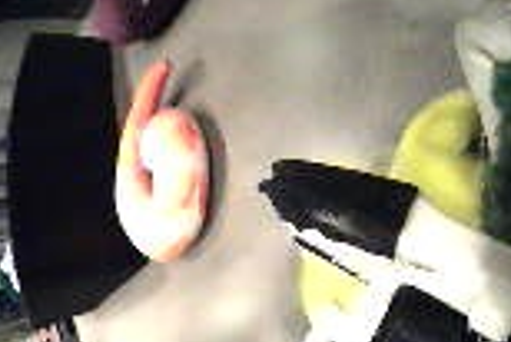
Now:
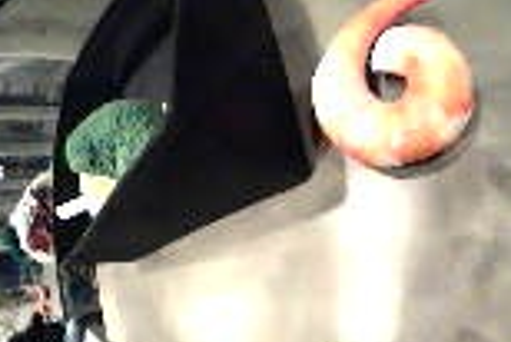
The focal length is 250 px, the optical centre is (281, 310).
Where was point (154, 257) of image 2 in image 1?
[100, 309]
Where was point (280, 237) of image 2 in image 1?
[151, 304]
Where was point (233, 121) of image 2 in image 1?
[64, 264]
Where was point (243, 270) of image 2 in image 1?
[142, 326]
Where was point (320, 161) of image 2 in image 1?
hidden
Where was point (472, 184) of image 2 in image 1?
[235, 258]
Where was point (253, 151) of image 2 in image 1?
[85, 274]
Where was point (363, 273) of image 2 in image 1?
[193, 334]
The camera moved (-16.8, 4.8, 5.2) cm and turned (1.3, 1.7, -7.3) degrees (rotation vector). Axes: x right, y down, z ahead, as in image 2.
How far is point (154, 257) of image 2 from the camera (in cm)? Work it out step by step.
Same point in image 1: (100, 309)
Lens distortion: too large to triangulate
Depth by eye ≈ 37.4 cm
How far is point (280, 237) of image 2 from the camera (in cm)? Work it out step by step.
Same point in image 1: (151, 304)
Lens distortion: too large to triangulate
Depth by eye ≈ 23.4 cm
